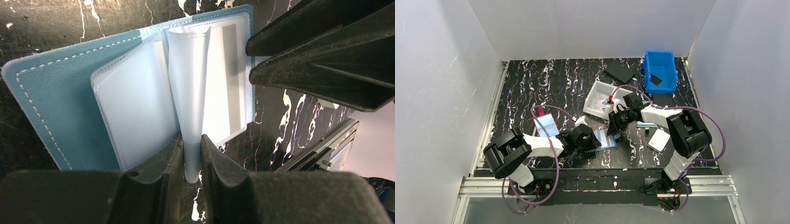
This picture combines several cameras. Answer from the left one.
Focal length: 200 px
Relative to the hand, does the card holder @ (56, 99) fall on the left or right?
left
